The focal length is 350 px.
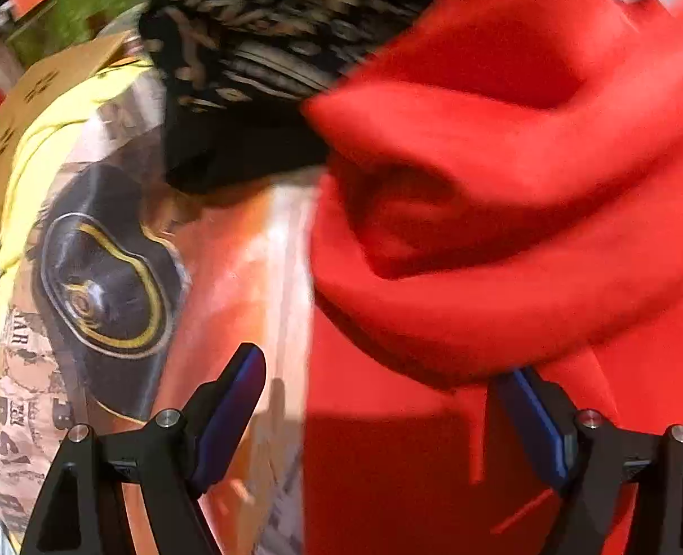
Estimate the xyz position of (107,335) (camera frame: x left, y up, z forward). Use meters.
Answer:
(0.132, -0.034, 0.160)

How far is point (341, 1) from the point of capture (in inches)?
4.74

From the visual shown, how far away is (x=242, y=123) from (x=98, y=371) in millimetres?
161

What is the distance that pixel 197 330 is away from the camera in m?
0.172

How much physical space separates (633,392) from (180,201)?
0.267 metres

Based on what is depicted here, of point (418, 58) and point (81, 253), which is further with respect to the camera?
point (81, 253)

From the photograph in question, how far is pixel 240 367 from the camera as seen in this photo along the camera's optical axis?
0.323ft

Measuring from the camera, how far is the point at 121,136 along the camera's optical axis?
7.40 inches

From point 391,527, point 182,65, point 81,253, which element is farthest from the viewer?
point 81,253

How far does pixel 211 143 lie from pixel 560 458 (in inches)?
8.50

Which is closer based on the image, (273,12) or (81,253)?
(273,12)

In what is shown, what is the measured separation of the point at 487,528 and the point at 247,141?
0.221 metres

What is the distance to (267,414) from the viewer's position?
15.4cm

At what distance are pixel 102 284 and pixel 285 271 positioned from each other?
0.111 metres

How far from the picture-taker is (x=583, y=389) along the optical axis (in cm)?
9.0

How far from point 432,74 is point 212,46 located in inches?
4.05

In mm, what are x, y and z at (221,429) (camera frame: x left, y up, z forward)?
(32, -39, 80)

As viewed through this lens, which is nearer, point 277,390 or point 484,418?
point 484,418

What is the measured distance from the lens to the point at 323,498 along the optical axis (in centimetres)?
12.1

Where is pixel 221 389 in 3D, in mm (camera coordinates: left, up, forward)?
(33, -31, 88)

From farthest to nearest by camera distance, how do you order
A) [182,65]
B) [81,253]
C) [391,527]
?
[81,253], [182,65], [391,527]

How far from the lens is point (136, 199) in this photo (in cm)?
19.4

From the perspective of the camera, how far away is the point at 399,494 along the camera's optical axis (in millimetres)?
111
